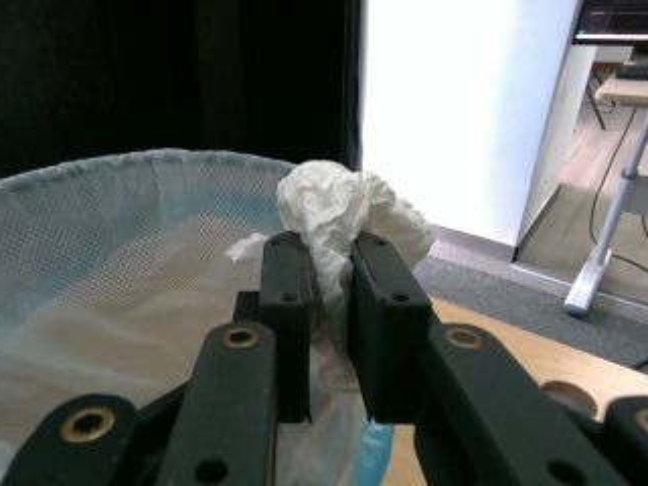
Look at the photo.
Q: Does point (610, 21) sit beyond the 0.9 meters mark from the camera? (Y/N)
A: Y.
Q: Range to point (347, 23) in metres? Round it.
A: About 1.4 meters from the camera.
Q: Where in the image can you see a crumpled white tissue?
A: (343, 217)
